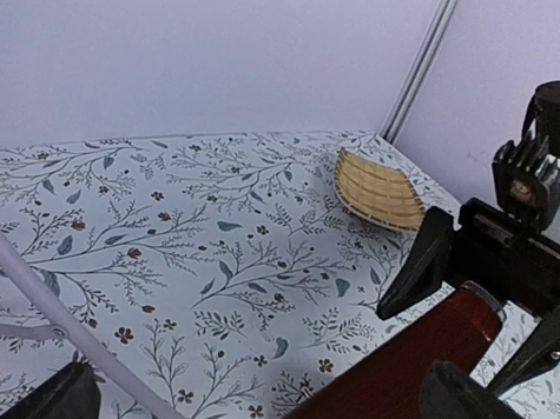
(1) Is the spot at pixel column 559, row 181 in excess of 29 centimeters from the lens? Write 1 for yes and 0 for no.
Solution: 0
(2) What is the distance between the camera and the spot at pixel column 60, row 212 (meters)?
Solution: 0.417
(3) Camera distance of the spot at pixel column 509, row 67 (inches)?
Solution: 28.1
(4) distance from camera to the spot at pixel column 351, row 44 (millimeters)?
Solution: 716
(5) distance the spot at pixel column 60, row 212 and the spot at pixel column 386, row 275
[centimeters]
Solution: 42.1
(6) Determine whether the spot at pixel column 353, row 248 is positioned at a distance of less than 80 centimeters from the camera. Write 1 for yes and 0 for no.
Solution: 1
